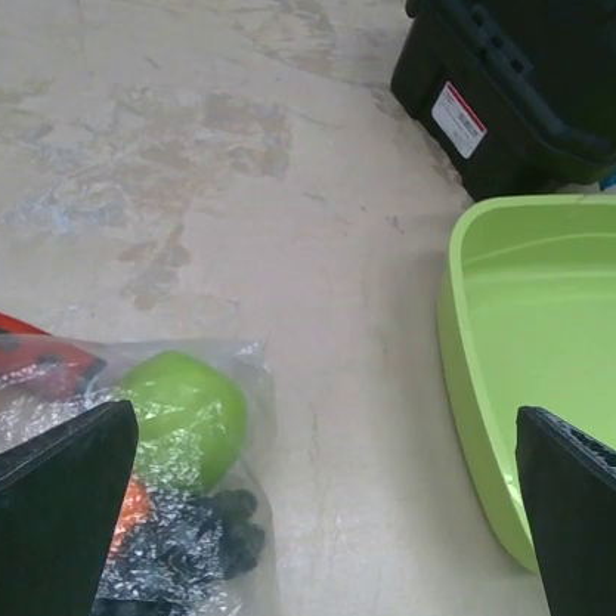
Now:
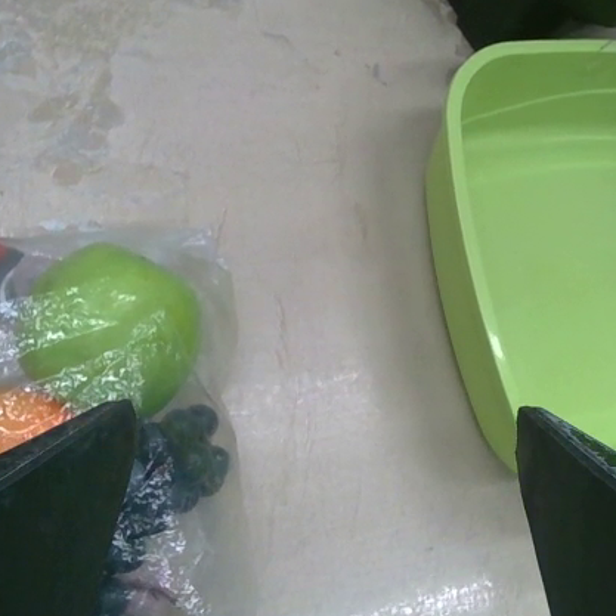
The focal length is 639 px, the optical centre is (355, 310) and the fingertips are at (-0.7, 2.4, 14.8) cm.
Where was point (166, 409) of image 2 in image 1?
[217, 487]
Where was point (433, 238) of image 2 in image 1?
[442, 355]
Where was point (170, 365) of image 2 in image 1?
[224, 444]
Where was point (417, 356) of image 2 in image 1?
[431, 459]
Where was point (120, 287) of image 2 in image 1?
[187, 381]
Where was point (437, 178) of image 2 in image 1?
[445, 305]
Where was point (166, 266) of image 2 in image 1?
[221, 371]
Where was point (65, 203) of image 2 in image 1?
[142, 323]
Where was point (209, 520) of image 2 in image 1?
[247, 592]
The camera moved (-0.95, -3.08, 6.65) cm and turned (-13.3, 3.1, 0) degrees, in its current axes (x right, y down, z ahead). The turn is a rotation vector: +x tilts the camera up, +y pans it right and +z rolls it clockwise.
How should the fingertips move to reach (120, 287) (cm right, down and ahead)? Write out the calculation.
Same point in image 1: (187, 381)
Lens distortion: small
Corrected for the turn = (187, 381) rotated by (13.3, -3.1, 0) degrees = (149, 232)
Shift in y = 232 - 287 = -55 px
Pixels from centre = 232 - 310 = -78 px
Depth = (focal length * move down - pixels from centre * move ahead) / shift = (639 * (-3.08) - (-78) * 6.65) / (-55) = (-1968.12 - (-518.7)) / (-55) = -1449.42 / (-55) = 26.4 cm
Right of the camera = (x - centre x) * depth / focal length = (120 - 355) * 26.4 / 639 = -9.7 cm
Down from the camera = (y - centre y) * depth / focal length = (287 - 310) * 26.4 / 639 = -1.0 cm
From the fingertips = (right, down, depth) - fingertips = (-9.7, -1.0, 26.4) - (-0.7, 2.4, 14.8) = (-9.0, -3.4, 11.6) cm
If I closed now, would that point be between the fingertips? no
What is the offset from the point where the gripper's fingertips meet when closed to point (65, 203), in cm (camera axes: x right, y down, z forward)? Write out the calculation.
Same point in image 1: (142, 323)
Lens distortion: small
Corrected for the turn = (142, 323) rotated by (13.3, -3.1, 0) degrees = (97, 171)
Shift in x = 97 - 65 = 32 px
Pixels from centre = 97 - 355 = -258 px
Depth = (focal length * move right - pixels from centre * move ahead) / shift = (639 * (-0.95) - (-258) * 6.65) / 32 = (-607.05 - (-1715.7)) / 32 = 1108.65 / 32 = 34.6 cm
Right of the camera = (x - centre x) * depth / focal length = (65 - 355) * 34.6 / 639 = -15.7 cm
Down from the camera = (y - centre y) * depth / focal length = (203 - 310) * 34.6 / 639 = -5.8 cm
From the fingertips = (right, down, depth) - fingertips = (-15.7, -5.8, 34.6) - (-0.7, 2.4, 14.8) = (-15.0, -8.2, 19.8) cm
If I closed now, would that point be between the fingertips? no
